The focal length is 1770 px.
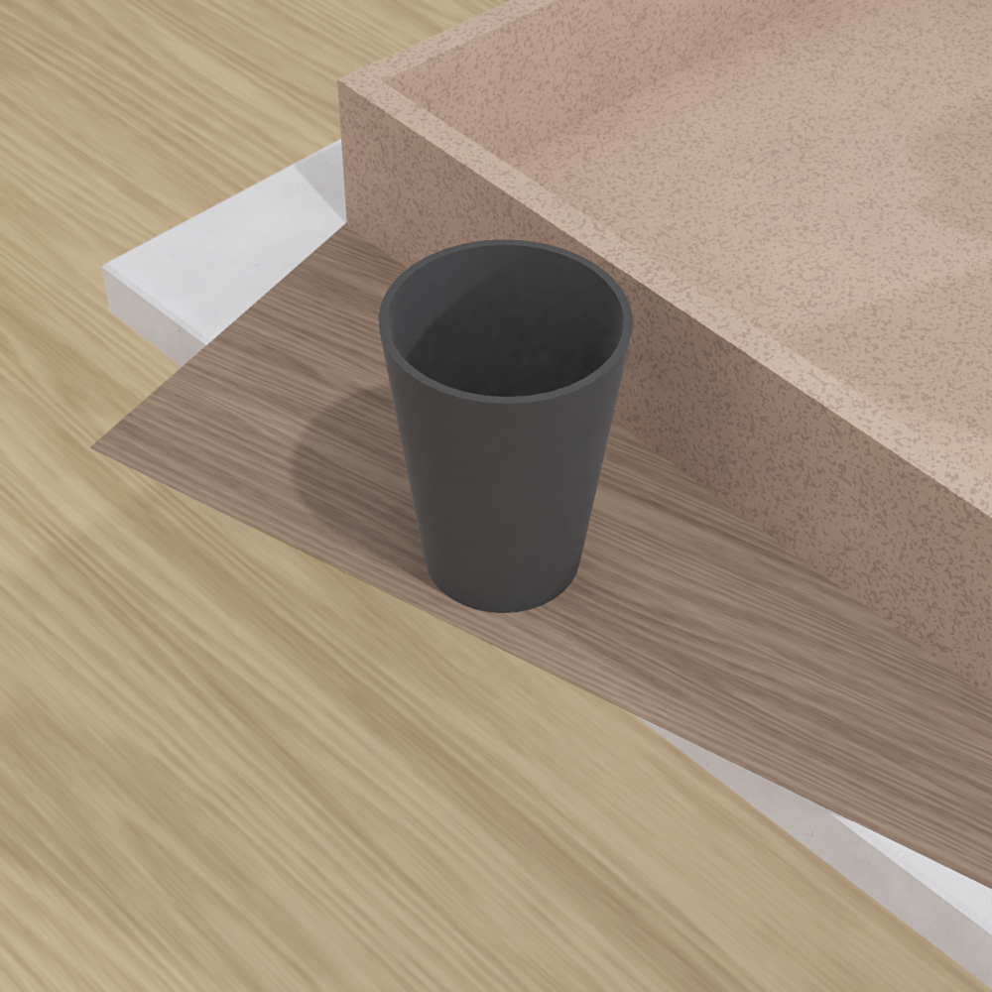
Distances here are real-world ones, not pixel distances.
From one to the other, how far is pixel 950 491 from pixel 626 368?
0.152m

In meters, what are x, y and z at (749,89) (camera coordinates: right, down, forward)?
(0.124, -0.199, 0.867)

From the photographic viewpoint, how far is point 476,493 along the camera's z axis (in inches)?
22.87

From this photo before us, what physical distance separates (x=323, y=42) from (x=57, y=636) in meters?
0.946

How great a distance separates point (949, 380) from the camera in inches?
28.28

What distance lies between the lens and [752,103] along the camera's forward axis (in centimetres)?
85.8

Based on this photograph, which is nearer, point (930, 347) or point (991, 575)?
point (991, 575)

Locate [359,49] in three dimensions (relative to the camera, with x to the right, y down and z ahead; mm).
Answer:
(-164, -537, 2122)

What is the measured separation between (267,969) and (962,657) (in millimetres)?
784

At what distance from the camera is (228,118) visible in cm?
201.7

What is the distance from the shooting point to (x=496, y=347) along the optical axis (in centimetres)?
62.6

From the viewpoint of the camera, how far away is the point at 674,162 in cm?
82.4

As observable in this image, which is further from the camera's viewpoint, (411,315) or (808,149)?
(808,149)

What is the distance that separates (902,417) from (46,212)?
1377mm

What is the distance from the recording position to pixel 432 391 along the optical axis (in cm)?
55.0

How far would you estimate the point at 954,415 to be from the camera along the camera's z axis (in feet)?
2.309

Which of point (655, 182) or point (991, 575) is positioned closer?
point (991, 575)
